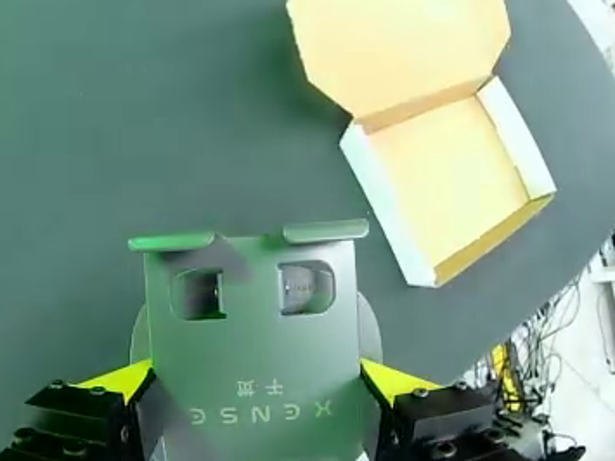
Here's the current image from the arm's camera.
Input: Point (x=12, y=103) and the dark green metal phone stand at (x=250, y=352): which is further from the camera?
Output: point (x=12, y=103)
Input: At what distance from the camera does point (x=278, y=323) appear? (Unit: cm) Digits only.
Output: 10.0
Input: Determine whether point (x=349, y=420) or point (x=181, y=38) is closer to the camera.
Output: point (x=349, y=420)
